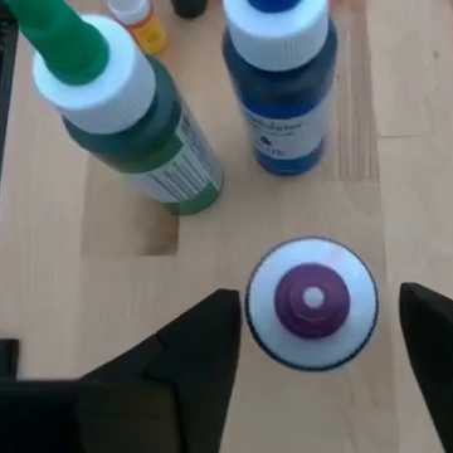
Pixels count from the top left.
(1) If the blue-capped bottle at 278,42 got shoved away from the green-capped bottle at 102,82, would it move to the right from the camera's view?
A: yes
B: no
Solution: A
(2) Shifting the green-capped bottle at 102,82 which way, left or right in the camera view, would widen the horizontal gap between it and the blue-capped bottle at 278,42?
A: left
B: right
Solution: A
(3) To tow the purple nozzle cap at 312,297 toward the nearer side edge of the picture, do you pull it right?
A: yes
B: no
Solution: A
(4) In photo terms, if a rope tied to the purple nozzle cap at 312,297 is pulled leftwards, does the purple nozzle cap at 312,297 move away from the centre or toward the centre?
A: toward the centre
B: away from the centre
Solution: A
